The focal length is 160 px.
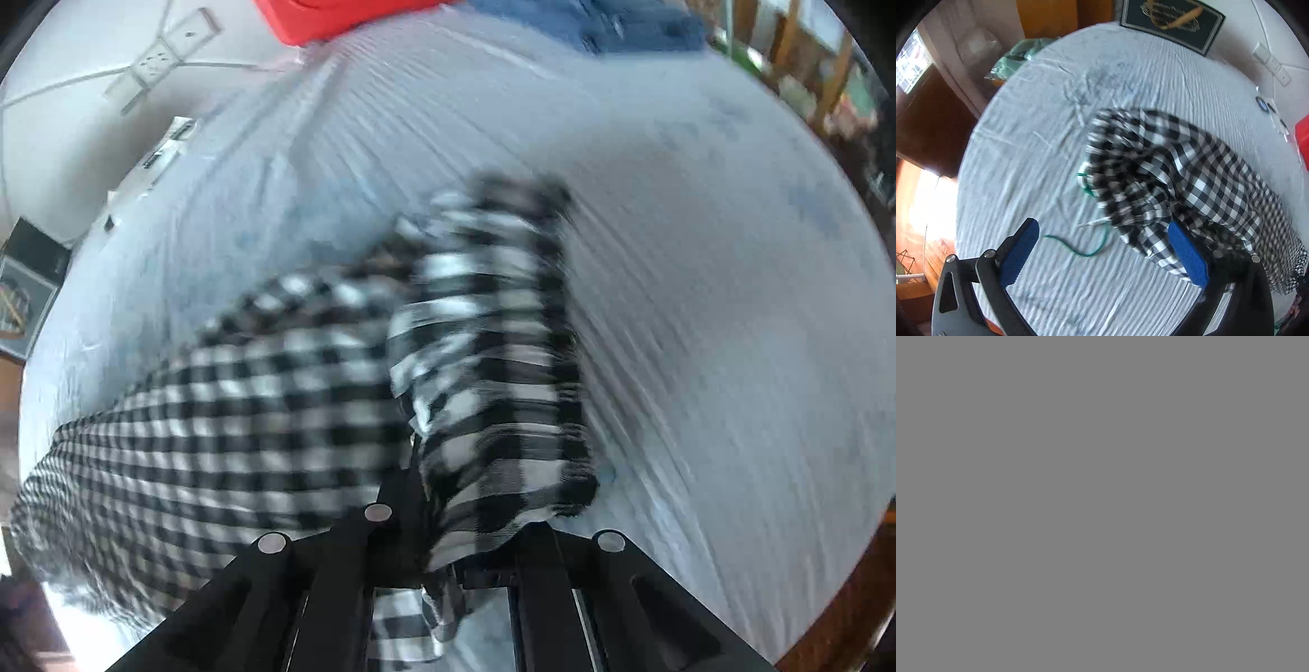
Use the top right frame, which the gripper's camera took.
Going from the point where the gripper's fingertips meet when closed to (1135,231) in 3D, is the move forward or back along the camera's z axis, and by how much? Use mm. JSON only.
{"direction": "forward", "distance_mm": 34}

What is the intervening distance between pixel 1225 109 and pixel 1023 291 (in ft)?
1.639

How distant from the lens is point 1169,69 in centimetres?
28.2

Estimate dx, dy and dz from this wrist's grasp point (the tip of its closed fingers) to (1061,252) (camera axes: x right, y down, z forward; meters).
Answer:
(-0.049, 0.060, 0.039)

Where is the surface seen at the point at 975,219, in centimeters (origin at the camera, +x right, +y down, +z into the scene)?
(-18.3, 6.7, 16.7)

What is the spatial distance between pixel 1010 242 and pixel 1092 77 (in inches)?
10.89

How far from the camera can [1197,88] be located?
0.271 meters

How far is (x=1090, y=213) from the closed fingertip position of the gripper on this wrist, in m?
0.058

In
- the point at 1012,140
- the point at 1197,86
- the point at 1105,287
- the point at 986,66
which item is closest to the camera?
the point at 1105,287

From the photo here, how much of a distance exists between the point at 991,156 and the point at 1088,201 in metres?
0.160

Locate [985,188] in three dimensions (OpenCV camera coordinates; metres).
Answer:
(-0.167, 0.021, 0.181)

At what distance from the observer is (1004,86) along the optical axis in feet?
0.772

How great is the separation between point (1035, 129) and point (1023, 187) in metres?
0.084

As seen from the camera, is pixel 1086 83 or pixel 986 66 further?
pixel 986 66

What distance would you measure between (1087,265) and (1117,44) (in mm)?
448

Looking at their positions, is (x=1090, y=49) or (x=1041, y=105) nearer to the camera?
(x=1041, y=105)

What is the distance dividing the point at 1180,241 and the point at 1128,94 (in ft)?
0.770

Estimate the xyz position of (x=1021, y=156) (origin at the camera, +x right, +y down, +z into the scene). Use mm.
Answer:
(-112, -23, 198)

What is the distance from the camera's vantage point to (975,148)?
19.7 cm

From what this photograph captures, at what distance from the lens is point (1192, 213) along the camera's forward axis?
172 mm

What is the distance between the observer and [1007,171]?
0.191m

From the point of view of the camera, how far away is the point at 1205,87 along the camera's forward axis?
0.277m

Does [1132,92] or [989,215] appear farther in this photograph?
[1132,92]

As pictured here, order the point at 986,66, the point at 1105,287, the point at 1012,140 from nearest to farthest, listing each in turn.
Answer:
the point at 1105,287
the point at 1012,140
the point at 986,66

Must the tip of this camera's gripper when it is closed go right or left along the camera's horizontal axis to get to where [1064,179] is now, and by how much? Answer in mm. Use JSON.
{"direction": "left", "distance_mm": 48}

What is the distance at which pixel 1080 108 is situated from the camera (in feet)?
0.740

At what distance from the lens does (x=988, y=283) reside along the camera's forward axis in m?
0.040
